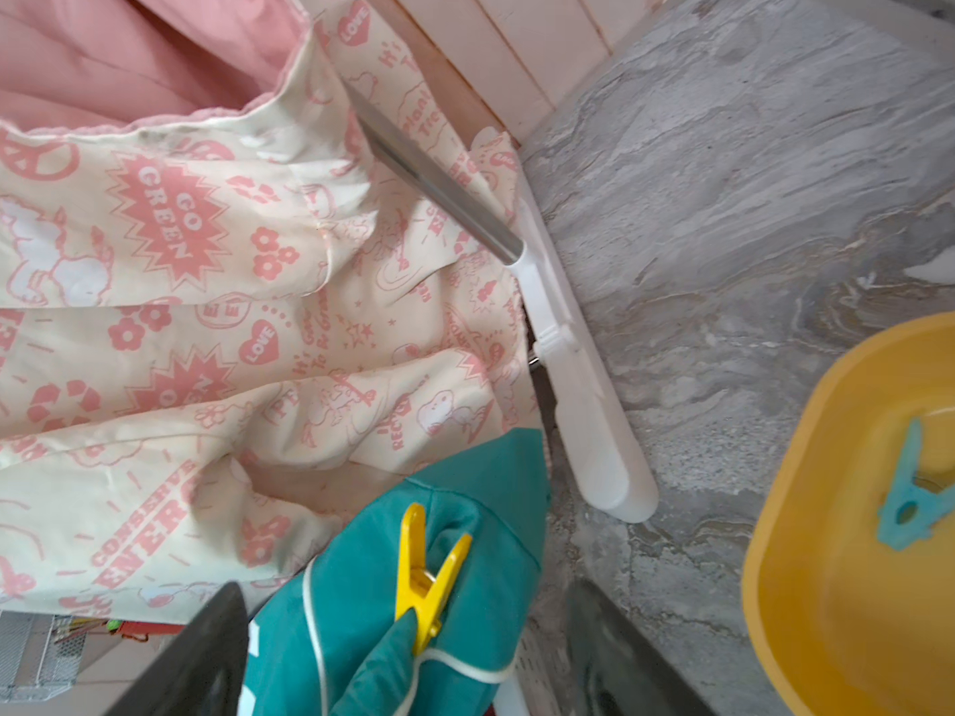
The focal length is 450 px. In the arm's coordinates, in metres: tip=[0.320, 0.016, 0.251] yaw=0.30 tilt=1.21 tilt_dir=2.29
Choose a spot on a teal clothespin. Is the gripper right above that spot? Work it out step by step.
Teal clothespin: at (922, 507)
Where the gripper would land: (759, 640)
Error right in the image ≈ 0.081 m
Error up in the image ≈ 0.046 m
Image right, in the arm's axes = (cos(yaw), sin(yaw)) = (cos(0.30), sin(0.30)) = (0.955, 0.296)
Image up, in the arm's axes = (-sin(yaw), cos(yaw)) = (-0.296, 0.955)
Move = error right × image right + error up × image up = 0.081 × (0.955, 0.296) + 0.046 × (-0.296, 0.955) = (0.064, 0.068) m
Target = tip + move = (0.320, 0.016) + (0.064, 0.068) = (0.384, 0.084) m
Length of the move = √(0.064² + 0.068²) = 0.093 m
Lined up (within 0.02 m)? 0.093 ≥ 0.02, so no
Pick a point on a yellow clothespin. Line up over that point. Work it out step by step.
Yellow clothespin: at (426, 576)
Where the gripper would land: (759, 640)
Error right in the image ≈ -0.069 m
Error up in the image ≈ 0.019 m
Image right, in the arm's axes = (cos(yaw), sin(yaw)) = (cos(0.30), sin(0.30)) = (0.955, 0.296)
Image up, in the arm's axes = (-sin(yaw), cos(yaw)) = (-0.296, 0.955)
Move = error right × image right + error up × image up = -0.069 × (0.955, 0.296) + 0.019 × (-0.296, 0.955) = (-0.072, -0.002) m
Target = tip + move = (0.320, 0.016) + (-0.072, -0.002) = (0.248, 0.014) m
Length of the move = √((-0.072)² + (-0.002)²) = 0.072 m
Already lined up (within 0.02 m)? 0.072 ≥ 0.02, so no
